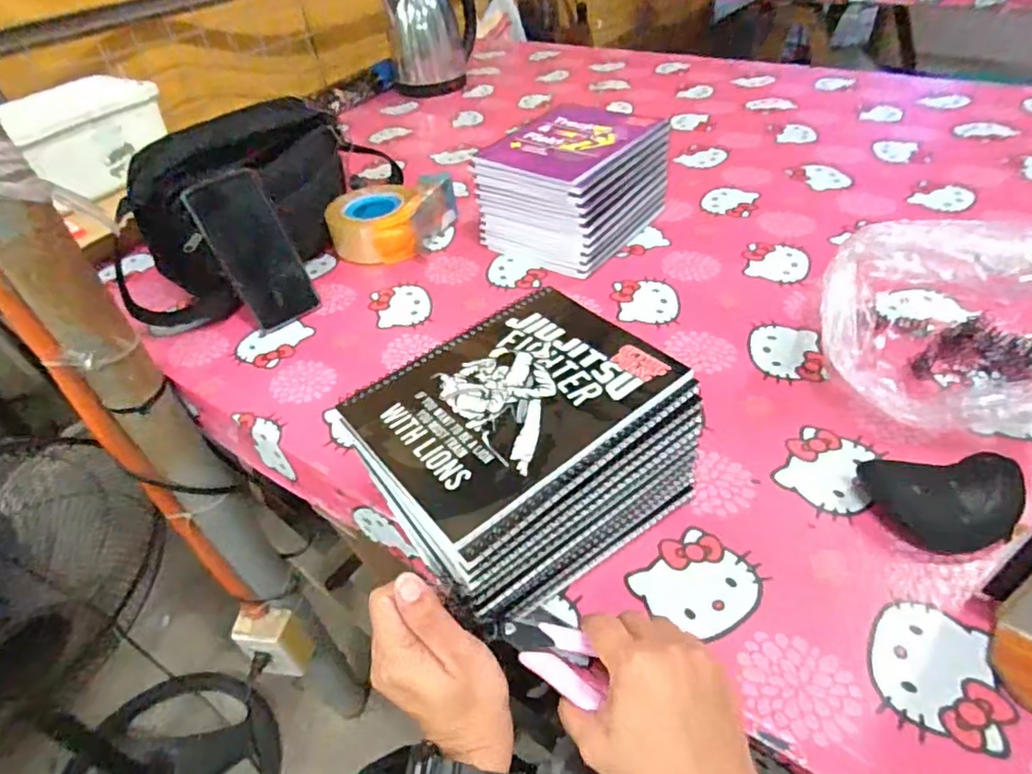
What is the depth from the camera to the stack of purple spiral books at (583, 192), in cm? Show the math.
Edges: (474, 192), (666, 192)
Physical size across the view ≈ 24.1 cm
Size in the image = 666 - 474 = 192 px
Focal length ≈ 590 px
Distance = focal length * physical size / size in the image = 590 * 24.1 / 192 = 74.1 cm
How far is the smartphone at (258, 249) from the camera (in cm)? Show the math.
Edges: (213, 176), (291, 322)
Physical size across the view ≈ 18.3 cm
Size in the image = sqrt((291 - 213)^2 + (322 - 176)^2) = 166 px
Distance = focal length * physical size / size in the image = 590 * 18.3 / 166 = 65.0 cm
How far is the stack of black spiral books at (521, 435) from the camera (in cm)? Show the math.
Edges: (410, 541), (689, 368)
Physical size across the view ≈ 23.6 cm
Size in the image = sqrt((689 - 410)^2 + (541 - 368)^2) = 328 px
Distance = focal length * physical size / size in the image = 590 * 23.6 / 328 = 42.5 cm
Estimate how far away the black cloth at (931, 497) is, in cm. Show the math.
Edges: (867, 506), (1026, 495)
Physical size across the view ≈ 11.4 cm
Size in the image = sqrt((1026 - 867)^2 + (506 - 495)^2) = 159 px
Distance = focal length * physical size / size in the image = 590 * 11.4 / 159 = 42.3 cm
